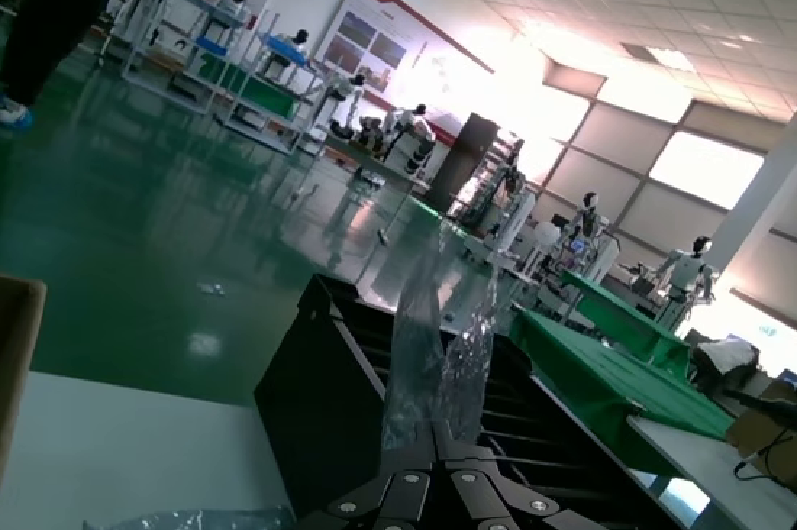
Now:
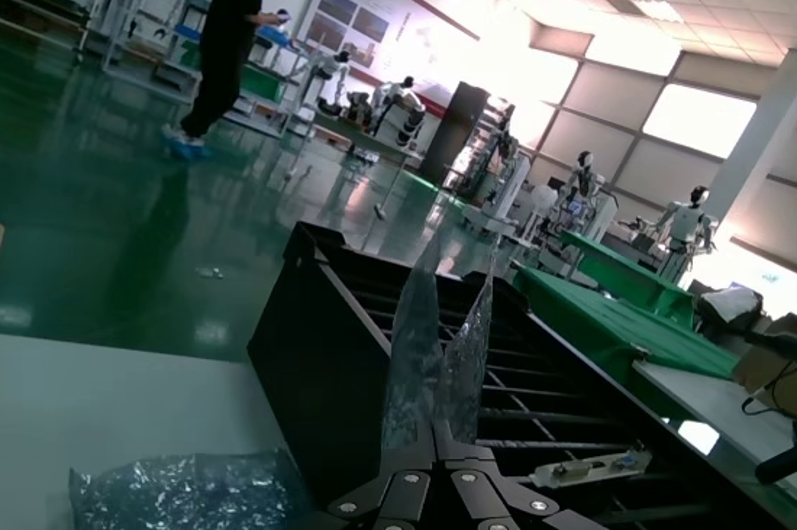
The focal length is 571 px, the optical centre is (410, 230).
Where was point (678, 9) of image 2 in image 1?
[692, 59]
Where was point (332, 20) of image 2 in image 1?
[350, 44]
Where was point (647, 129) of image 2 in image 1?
[653, 174]
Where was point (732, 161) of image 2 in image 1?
[736, 213]
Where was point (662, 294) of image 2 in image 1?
[659, 342]
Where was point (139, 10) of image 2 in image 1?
[163, 20]
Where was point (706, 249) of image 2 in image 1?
[705, 300]
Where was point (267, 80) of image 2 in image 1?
[282, 97]
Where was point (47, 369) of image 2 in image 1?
[62, 409]
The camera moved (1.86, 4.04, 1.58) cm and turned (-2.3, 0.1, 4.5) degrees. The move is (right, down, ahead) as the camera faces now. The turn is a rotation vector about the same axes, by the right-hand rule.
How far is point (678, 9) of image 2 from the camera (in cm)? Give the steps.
Same point in image 1: (692, 59)
Lens distortion: small
With the camera's turn undone = (692, 59) rotated by (2.3, -0.1, -4.5) degrees = (679, 12)
Parallax in y = 12 - 9 = 3 px, too small to triangulate
Depth by eye ≈ 672.0 cm
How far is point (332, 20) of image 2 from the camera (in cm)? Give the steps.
Same point in image 1: (350, 44)
Lens distortion: small
With the camera's turn undone = (350, 44) rotated by (2.3, -0.1, -4.5) degrees = (333, 24)
Parallax in y = 24 - 20 = 4 px, too small to triangulate
Depth by eye ≈ 762.9 cm
